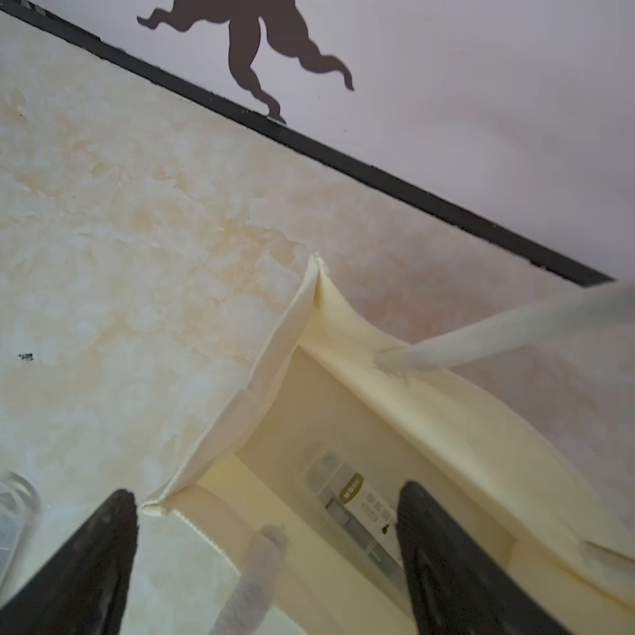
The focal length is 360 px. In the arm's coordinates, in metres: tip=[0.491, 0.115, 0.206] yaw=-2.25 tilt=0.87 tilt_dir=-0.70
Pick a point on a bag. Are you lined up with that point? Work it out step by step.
Bag: at (348, 417)
Where the gripper would land, going straight down: (259, 483)
Gap right in the image ≈ 0.071 m
Gap up in the image ≈ 0.046 m
Image right, in the arm's axes = (cos(yaw), sin(yaw)) = (cos(-2.25), sin(-2.25)) = (-0.628, -0.778)
Image up, in the arm's axes = (-sin(yaw), cos(yaw)) = (0.778, -0.628)
Move = gap right × image right + gap up × image up = 0.071 × (-0.628, -0.778) + 0.046 × (0.778, -0.628) = (-0.009, -0.084) m
New position = tip + move = (0.491, 0.115) + (-0.009, -0.084) = (0.482, 0.031) m
Distance to move = √((-0.009)² + (-0.084)²) = 0.084 m
Lined up (within 0.02 m)? 0.084 ≥ 0.02, so no
